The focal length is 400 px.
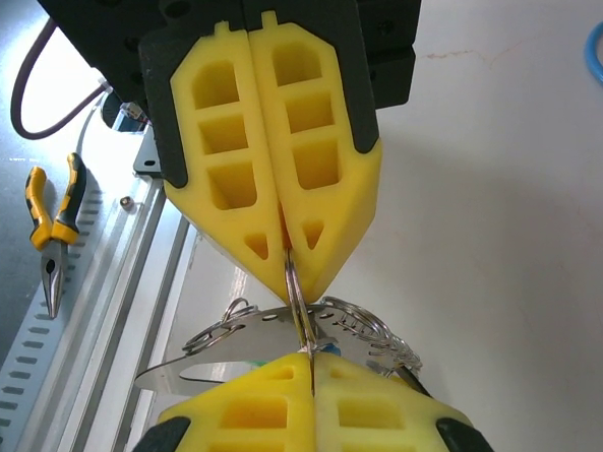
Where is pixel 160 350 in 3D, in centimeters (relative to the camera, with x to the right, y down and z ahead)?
(-10.4, 9.2, 29.4)

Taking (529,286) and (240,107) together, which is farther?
(529,286)

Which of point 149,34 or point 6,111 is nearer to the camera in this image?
point 149,34

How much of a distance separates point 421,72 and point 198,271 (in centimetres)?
28.2

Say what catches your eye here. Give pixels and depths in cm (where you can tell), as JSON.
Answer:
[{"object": "keyring", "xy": [330, 315]}, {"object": "table", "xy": [514, 191], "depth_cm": 31.3}]

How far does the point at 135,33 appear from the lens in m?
0.112

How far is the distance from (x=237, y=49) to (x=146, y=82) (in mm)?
23

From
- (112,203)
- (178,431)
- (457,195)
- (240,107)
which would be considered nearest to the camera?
(178,431)

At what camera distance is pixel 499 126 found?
0.345 metres

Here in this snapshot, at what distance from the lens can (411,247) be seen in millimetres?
304

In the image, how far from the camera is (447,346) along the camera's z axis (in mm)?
265

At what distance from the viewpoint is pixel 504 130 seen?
0.343 metres

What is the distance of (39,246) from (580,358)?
41.0 centimetres

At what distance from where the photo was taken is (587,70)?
361mm

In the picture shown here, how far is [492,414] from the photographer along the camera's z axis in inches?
9.54

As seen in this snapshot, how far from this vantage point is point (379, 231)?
0.315 meters

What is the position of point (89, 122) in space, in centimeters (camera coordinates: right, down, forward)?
(-22.3, -10.9, 42.3)

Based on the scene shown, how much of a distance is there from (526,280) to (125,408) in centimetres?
29.6
